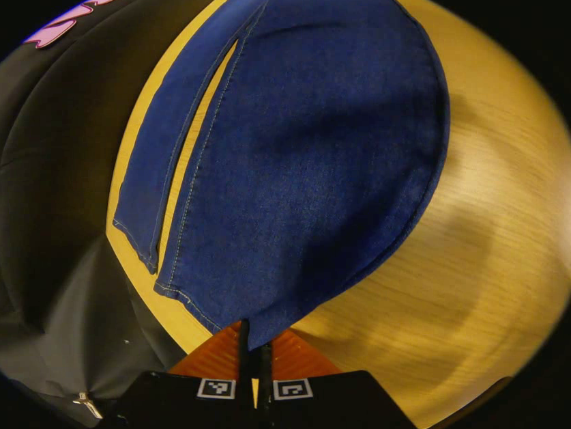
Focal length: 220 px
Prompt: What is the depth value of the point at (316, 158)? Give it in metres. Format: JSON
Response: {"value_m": 0.113}

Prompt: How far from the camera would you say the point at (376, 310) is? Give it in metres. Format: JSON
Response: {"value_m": 0.093}

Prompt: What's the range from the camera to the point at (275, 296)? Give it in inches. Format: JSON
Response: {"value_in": 4.9}

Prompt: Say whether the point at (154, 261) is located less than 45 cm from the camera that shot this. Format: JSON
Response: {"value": true}

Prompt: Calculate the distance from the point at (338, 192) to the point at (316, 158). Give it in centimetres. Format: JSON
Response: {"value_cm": 2.4}

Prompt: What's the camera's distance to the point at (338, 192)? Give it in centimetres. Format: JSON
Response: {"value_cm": 10.7}

